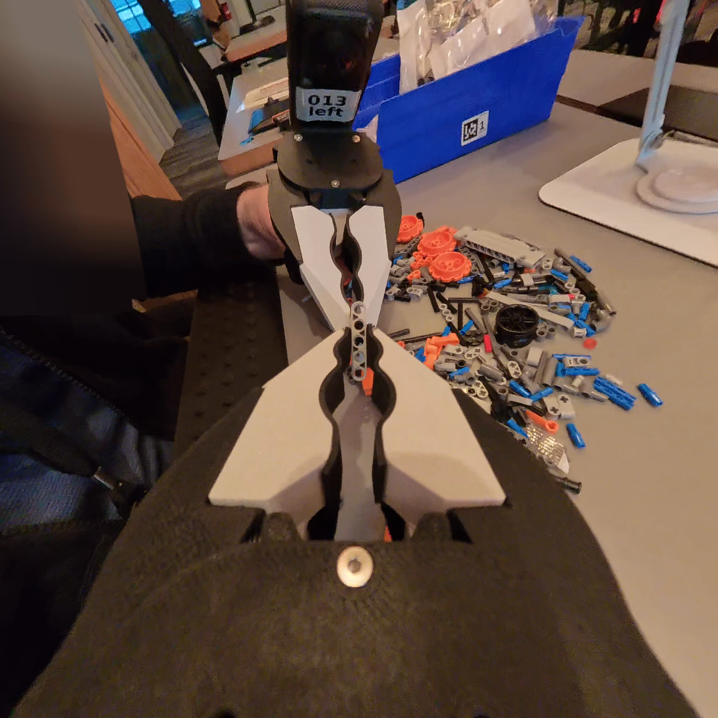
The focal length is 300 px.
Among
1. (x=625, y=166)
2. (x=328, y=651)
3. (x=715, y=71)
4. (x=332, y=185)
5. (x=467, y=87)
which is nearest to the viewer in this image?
(x=328, y=651)

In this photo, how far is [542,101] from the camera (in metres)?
0.430

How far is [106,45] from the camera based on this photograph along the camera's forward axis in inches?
135.31

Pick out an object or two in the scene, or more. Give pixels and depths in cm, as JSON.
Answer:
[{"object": "thin grey holed beam", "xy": [358, 341], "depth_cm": 15.2}, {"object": "blue bin", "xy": [481, 97], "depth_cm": 39.6}]

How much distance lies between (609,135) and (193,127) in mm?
6224

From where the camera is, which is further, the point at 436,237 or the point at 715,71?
the point at 715,71

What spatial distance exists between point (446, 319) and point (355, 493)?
16.3 cm

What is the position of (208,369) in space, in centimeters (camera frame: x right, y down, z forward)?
(-14.0, 1.0, 27.9)

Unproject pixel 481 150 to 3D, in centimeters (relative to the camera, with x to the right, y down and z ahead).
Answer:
(18.3, -31.2, 44.9)

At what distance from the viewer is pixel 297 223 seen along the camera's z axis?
19.4 centimetres

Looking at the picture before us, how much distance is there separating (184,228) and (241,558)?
0.360 m

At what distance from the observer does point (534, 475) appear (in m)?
0.069

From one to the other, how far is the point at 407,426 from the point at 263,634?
0.168 ft

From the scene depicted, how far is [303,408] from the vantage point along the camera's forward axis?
0.283 feet

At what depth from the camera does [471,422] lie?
82 mm

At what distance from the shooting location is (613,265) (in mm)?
266

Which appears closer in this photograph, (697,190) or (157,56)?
(697,190)

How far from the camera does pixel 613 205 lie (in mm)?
306
